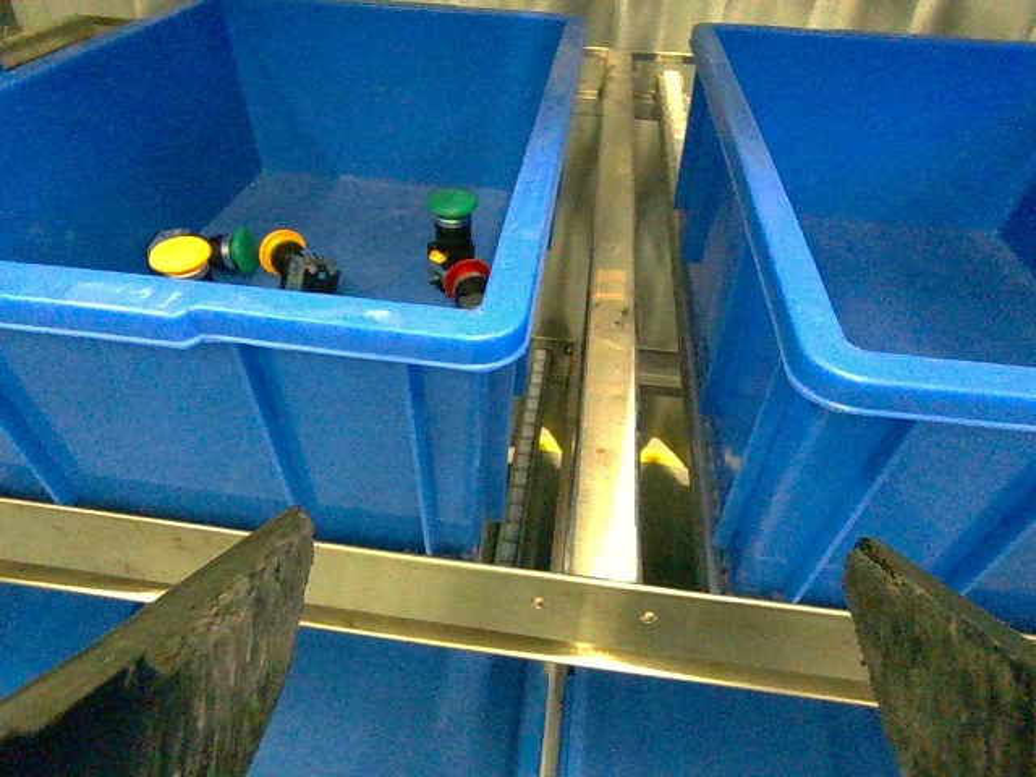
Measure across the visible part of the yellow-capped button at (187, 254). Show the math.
Actual size ≈ 4.6 cm
Endpoints: (148, 254), (212, 254)
Apparent size = 212 − 148 = 64 px
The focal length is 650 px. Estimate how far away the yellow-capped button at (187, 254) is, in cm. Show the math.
Depth = focal length × actual size ÷ apparent size = 650 × 4.6 ÷ 64 = 46.7 cm
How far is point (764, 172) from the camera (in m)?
0.333
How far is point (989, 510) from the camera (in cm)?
25.4
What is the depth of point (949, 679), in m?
0.078
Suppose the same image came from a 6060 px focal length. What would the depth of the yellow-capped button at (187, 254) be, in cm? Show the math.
Depth = focal length × actual size ÷ apparent size = 6060 × 4.6 ÷ 64 = 435.6 cm
